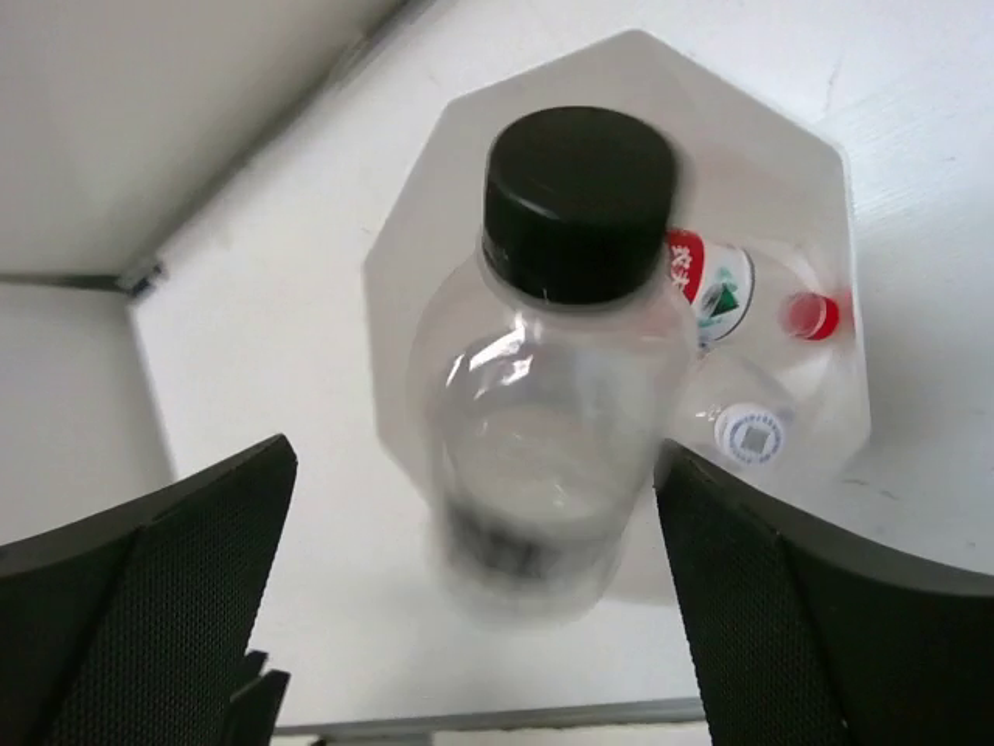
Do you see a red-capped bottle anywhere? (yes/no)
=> yes
